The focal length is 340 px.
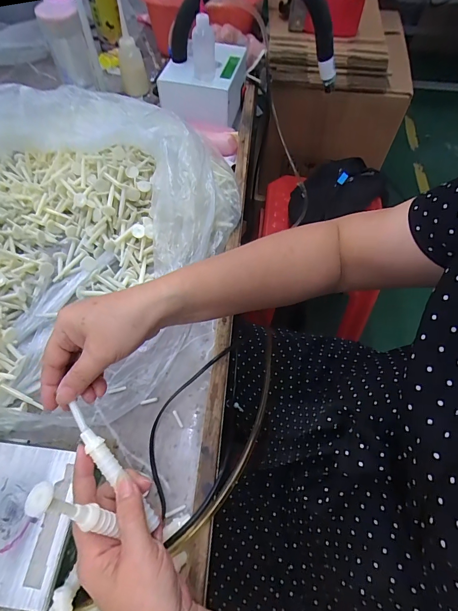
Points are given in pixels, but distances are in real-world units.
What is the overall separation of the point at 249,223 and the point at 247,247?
0.717 m

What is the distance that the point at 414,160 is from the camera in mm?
1593

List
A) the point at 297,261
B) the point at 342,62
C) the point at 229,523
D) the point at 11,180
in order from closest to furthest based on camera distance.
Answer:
the point at 297,261 < the point at 229,523 < the point at 11,180 < the point at 342,62

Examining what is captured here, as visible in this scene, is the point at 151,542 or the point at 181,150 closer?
the point at 151,542

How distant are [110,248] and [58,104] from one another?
216 millimetres

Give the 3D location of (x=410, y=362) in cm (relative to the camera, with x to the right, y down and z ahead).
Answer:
(11.4, 3.6, 21.7)

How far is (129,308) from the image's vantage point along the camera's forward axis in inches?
10.98

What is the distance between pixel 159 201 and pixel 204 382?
9.33 inches

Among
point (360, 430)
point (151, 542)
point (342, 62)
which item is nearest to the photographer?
point (151, 542)

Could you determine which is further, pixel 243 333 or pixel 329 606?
pixel 243 333

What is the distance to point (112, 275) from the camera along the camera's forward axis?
496mm

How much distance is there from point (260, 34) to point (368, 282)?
0.645 m

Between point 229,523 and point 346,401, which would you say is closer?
point 346,401

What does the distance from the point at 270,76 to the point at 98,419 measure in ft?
2.541

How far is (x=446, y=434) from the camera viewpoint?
0.621ft

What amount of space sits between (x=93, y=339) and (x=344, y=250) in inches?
9.88

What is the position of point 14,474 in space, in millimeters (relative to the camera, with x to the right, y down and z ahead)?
(-206, 162, 331)

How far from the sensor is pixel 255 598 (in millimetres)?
386

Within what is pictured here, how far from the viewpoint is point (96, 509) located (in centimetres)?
24.2

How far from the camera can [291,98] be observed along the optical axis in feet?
2.695

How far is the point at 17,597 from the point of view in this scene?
0.284 m

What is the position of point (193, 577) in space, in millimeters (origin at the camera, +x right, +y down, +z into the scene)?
(-32, 246, 311)

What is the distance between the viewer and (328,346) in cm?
51.9
